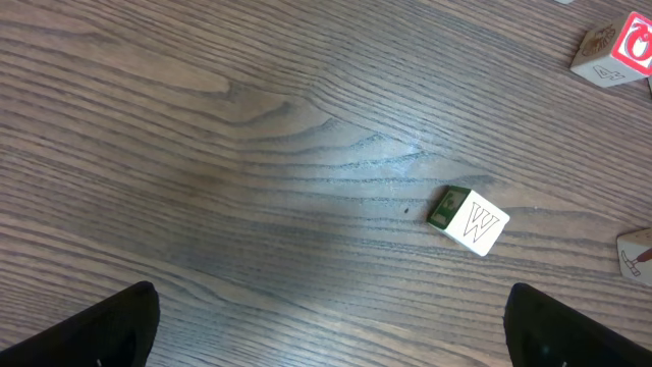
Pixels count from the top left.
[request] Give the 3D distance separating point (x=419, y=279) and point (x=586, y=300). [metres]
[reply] Best guess: 0.128 m.
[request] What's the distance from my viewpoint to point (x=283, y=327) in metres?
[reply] 0.220 m.
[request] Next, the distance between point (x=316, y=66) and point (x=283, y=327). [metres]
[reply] Straight line: 0.172 m.
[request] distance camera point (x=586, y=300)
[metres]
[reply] Approximately 0.239 m.
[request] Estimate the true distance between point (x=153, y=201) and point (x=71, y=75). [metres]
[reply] Around 0.089 m.
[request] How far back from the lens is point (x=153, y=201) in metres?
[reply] Its depth is about 0.207 m.
